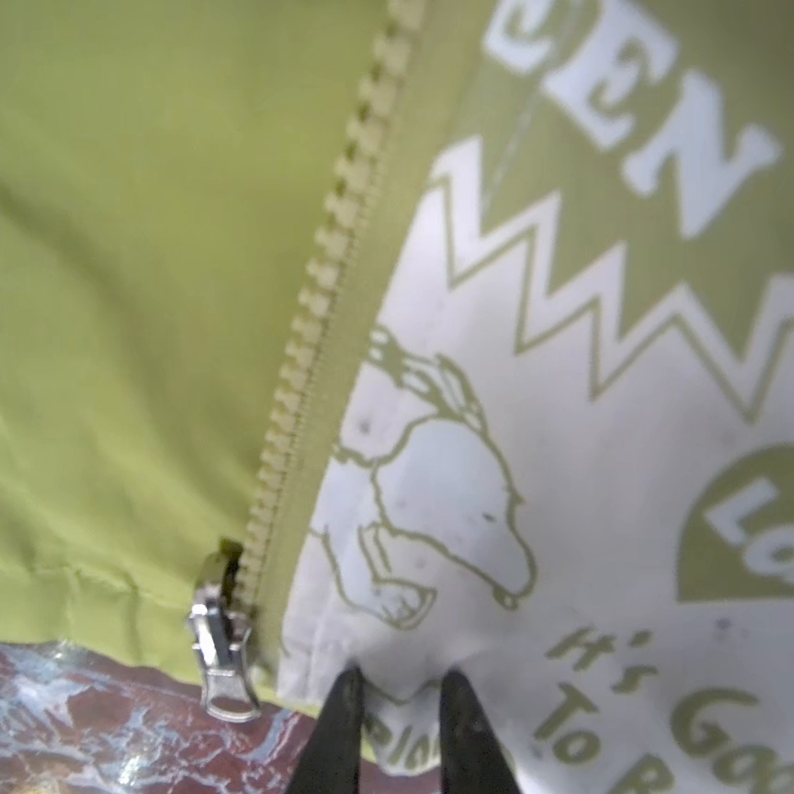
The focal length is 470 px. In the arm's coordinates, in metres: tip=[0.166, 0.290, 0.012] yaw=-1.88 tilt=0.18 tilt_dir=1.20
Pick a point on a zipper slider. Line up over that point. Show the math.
Zipper slider: at (223, 660)
Spot straight below the gripper: (390, 695)
Error right in the image ≈ -0.032 m
Error up in the image ≈ 0.008 m
Image right, in the arm's axes = (cos(yaw), sin(yaw)) = (cos(-1.88), sin(-1.88)) = (-0.304, -0.953)
Image up, in the arm's axes = (-sin(yaw), cos(yaw)) = (0.953, -0.304)
Move = error right × image right + error up × image up = -0.032 × (-0.304, -0.953) + 0.008 × (0.953, -0.304) = (0.017, 0.028) m
New position = tip + move = (0.166, 0.290) + (0.017, 0.028) = (0.183, 0.318) m
Length of the move = √(0.017² + 0.028²) = 0.033 m
Lined up before the move (within 0.02 m)? 0.033 ≥ 0.02, so no
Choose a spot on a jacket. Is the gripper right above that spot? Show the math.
Jacket: at (650, 450)
Spot straight below the gripper: (390, 695)
Error right in the image ≈ 0.039 m
Error up in the image ≈ 0.052 m
Image right, in the arm's axes = (cos(yaw), sin(yaw)) = (cos(-1.88), sin(-1.88)) = (-0.304, -0.953)
Image up, in the arm's axes = (-sin(yaw), cos(yaw)) = (0.953, -0.304)
Move = error right × image right + error up × image up = 0.039 × (-0.304, -0.953) + 0.052 × (0.953, -0.304) = (0.038, -0.053) m
New position = tip + move = (0.166, 0.290) + (0.038, -0.053) = (0.204, 0.237) m
Length of the move = √(0.038² + (-0.053)²) = 0.065 m
Lined up (within 0.02 m)? 0.065 ≥ 0.02, so no
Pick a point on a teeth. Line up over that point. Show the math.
Teeth: at (315, 311)
Spot straight below the gripper: (390, 695)
Error right in the image ≈ -0.011 m
Error up in the image ≈ 0.070 m
Image right, in the arm's axes = (cos(yaw), sin(yaw)) = (cos(-1.88), sin(-1.88)) = (-0.304, -0.953)
Image up, in the arm's axes = (-sin(yaw), cos(yaw)) = (0.953, -0.304)
Move = error right × image right + error up × image up = -0.011 × (-0.304, -0.953) + 0.070 × (0.953, -0.304) = (0.070, -0.011) m
New position = tip + move = (0.166, 0.290) + (0.070, -0.011) = (0.236, 0.279) m
Length of the move = √(0.070² + (-0.011)²) = 0.071 m
Lined up before the move (within 0.02 m)? 0.071 ≥ 0.02, so no
